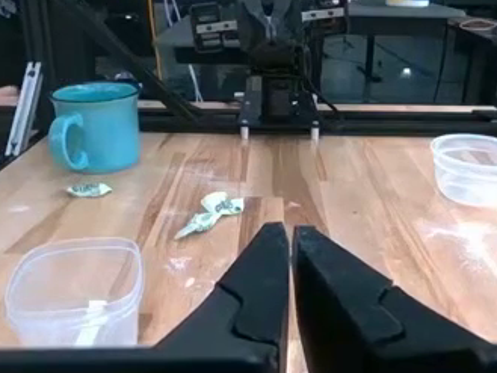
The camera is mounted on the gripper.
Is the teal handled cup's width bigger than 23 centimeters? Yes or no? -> No
